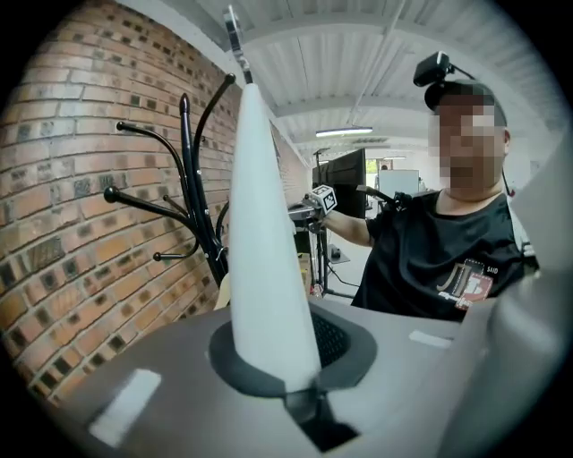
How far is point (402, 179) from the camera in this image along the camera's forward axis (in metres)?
2.701

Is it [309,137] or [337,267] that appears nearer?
[337,267]

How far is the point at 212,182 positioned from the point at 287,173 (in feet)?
6.347

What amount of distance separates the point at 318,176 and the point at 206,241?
1.491 meters

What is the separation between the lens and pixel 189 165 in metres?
0.252

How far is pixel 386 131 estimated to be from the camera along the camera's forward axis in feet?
9.046

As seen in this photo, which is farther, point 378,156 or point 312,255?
point 378,156

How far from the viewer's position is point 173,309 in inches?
15.13

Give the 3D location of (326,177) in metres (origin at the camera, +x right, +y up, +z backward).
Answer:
(0.432, 0.553, -1.361)

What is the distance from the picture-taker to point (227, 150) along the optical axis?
77.2 cm

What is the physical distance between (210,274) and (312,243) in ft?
3.200

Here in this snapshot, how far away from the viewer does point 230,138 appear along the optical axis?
2.593ft

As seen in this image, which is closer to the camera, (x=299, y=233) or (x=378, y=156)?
(x=299, y=233)

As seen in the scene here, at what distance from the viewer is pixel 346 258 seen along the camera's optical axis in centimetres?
146.3

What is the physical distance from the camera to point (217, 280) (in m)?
0.324

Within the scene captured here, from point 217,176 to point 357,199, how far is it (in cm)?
93.0

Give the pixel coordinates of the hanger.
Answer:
(190, 161)

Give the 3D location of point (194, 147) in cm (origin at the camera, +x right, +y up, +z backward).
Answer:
(-20.5, 18.5, -24.3)
